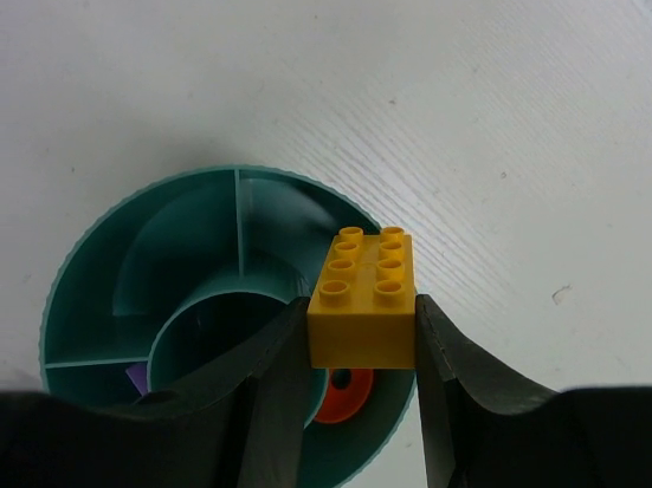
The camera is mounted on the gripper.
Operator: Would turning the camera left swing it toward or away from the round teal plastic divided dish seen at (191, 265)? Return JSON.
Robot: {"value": "toward"}
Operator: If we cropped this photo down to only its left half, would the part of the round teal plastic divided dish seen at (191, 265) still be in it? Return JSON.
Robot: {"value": "yes"}
